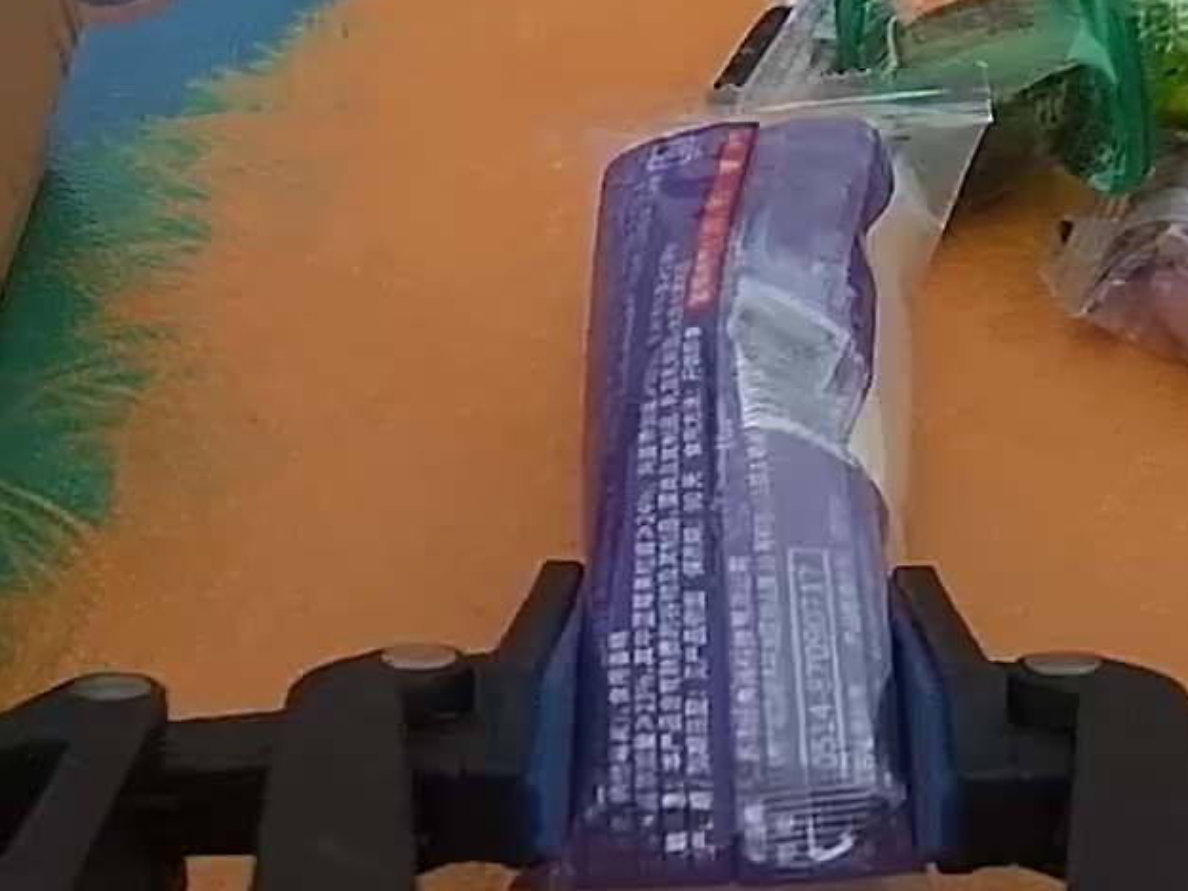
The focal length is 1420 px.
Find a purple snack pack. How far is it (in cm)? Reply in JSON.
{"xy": [733, 615], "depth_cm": 12.8}
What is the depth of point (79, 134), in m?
0.249
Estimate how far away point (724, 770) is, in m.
0.118
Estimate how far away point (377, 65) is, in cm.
26.7
